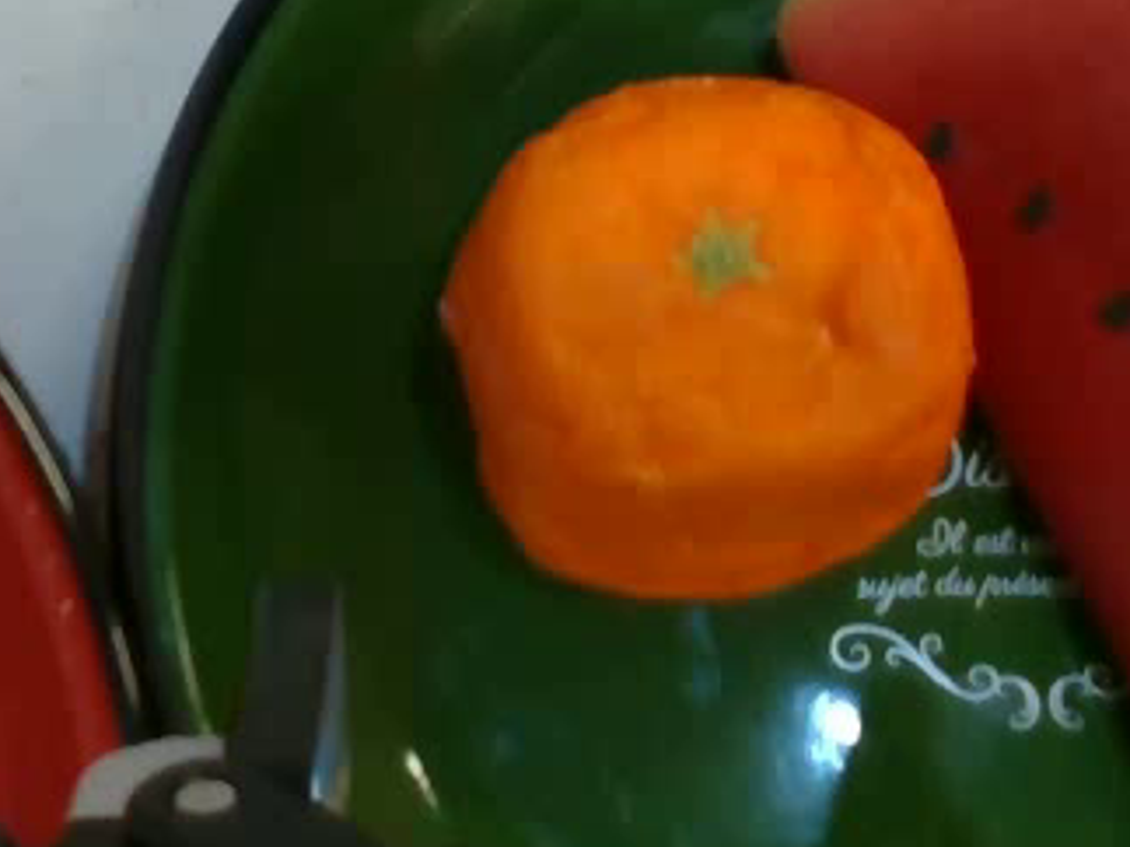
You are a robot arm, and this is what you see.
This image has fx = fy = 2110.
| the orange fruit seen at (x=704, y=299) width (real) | 6.0 cm |
